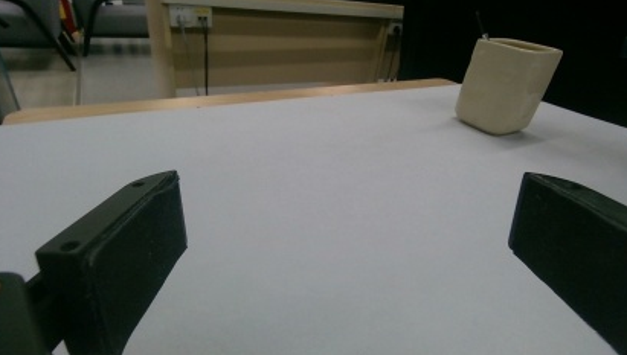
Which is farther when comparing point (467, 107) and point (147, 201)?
point (467, 107)

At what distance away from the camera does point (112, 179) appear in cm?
26.2

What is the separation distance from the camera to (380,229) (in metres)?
0.246

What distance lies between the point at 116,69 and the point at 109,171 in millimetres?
2947

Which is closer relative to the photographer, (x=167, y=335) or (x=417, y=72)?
(x=167, y=335)

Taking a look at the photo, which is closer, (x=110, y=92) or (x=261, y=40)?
(x=261, y=40)

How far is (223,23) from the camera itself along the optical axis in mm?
1458

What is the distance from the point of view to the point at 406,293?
0.645 feet

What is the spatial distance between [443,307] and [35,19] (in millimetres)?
3362

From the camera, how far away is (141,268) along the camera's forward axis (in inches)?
2.84

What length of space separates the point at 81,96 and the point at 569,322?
8.665 feet

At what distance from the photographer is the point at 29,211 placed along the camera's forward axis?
0.723 feet

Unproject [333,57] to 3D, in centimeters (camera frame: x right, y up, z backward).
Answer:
(10.7, 64.5, -177.3)

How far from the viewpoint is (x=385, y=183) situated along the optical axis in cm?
30.2

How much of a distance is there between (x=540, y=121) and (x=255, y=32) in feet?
4.384

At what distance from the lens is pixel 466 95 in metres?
0.441

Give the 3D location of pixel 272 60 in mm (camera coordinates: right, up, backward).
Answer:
(-203, 579, -1633)
